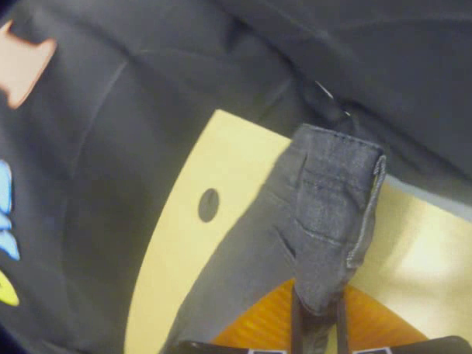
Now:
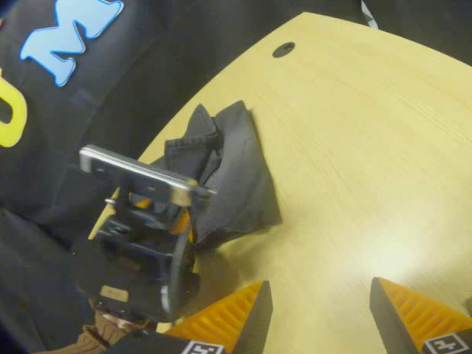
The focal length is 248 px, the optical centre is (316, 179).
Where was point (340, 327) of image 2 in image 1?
out of view
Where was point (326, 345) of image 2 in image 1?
out of view
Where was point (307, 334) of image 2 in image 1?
out of view
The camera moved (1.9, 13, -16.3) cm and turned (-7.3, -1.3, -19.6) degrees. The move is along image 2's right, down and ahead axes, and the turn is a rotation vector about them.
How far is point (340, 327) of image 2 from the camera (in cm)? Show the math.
Match in image 1: out of view, so can't triangulate
Depth ~ 20.4 cm
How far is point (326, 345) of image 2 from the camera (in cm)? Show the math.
Match in image 1: out of view, so can't triangulate
Depth ~ 19.9 cm
